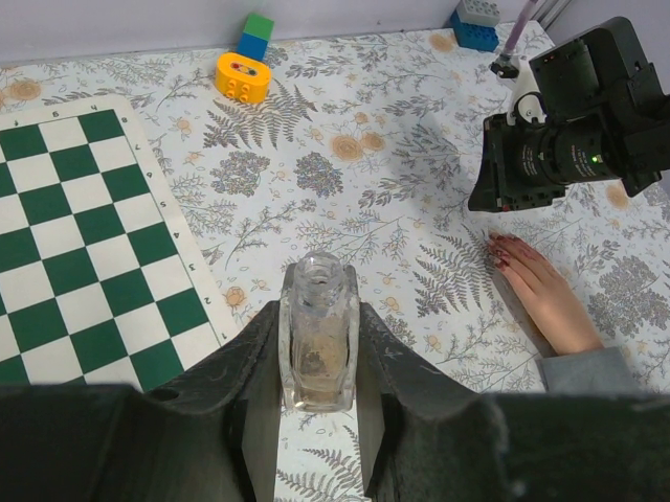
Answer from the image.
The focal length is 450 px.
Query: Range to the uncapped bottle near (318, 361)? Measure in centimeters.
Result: roughly 12.0 centimeters
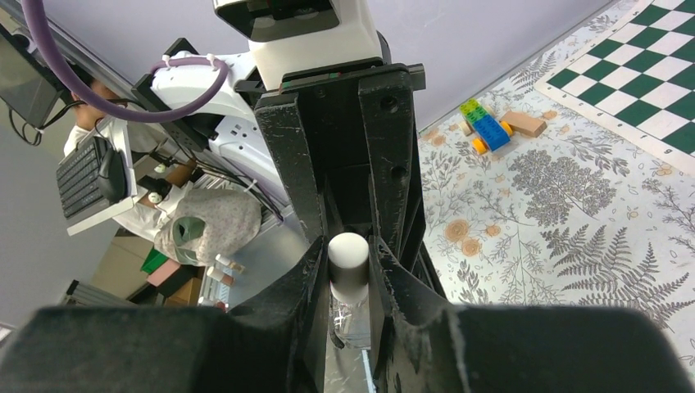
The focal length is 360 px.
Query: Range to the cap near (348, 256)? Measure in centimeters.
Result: roughly 12.7 centimeters
